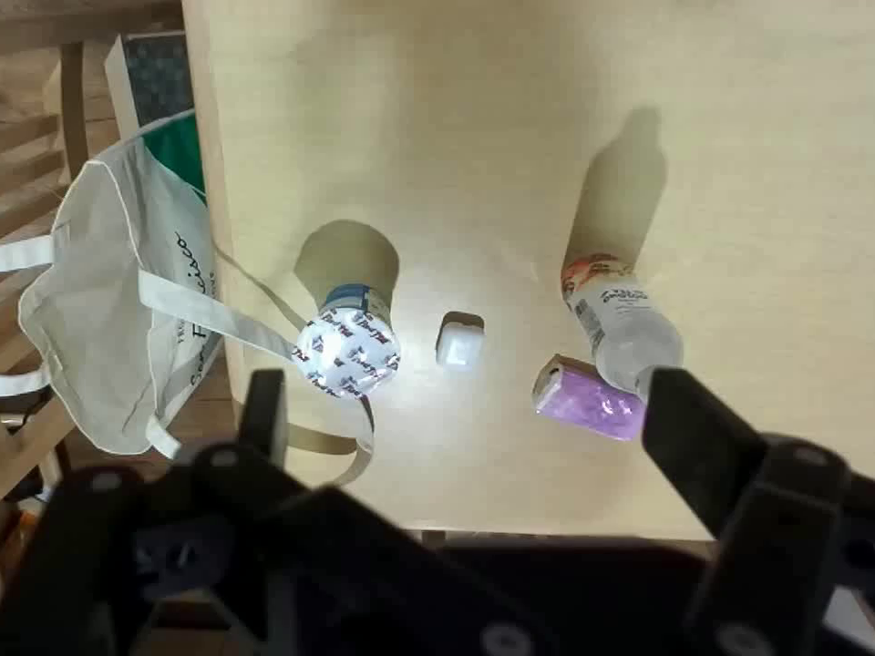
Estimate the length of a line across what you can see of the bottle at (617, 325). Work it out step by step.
Real size ≈ 5.7 cm
Edges: (590, 345), (650, 302)
Size in the image = √((650 - 590)² + (345 - 302)²) = 74 px
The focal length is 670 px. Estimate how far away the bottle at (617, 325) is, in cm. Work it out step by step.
Depth = focal length × real size / size in the image = 670 × 5.7 / 74 = 51.6 cm
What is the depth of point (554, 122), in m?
0.588
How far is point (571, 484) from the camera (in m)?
0.776
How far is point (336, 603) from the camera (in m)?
0.085
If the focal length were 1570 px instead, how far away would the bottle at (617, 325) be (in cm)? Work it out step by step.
Depth = focal length × real size / size in the image = 1570 × 5.7 / 74 = 120.9 cm
